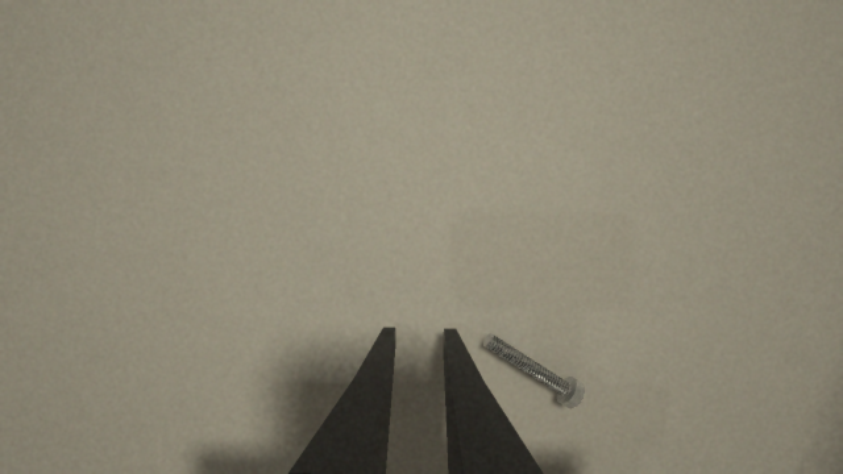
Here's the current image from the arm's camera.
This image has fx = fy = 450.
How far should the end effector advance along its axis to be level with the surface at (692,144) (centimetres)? 2.1 cm in the pointing direction.
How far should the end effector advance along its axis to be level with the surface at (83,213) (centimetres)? 1.1 cm in the pointing direction.
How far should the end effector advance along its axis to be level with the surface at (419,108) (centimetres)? 1.9 cm in the pointing direction.
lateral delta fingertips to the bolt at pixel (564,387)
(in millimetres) It comes to 47 mm right.
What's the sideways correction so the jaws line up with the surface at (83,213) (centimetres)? 10.1 cm left, more or less.
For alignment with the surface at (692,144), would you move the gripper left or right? Right, I think.
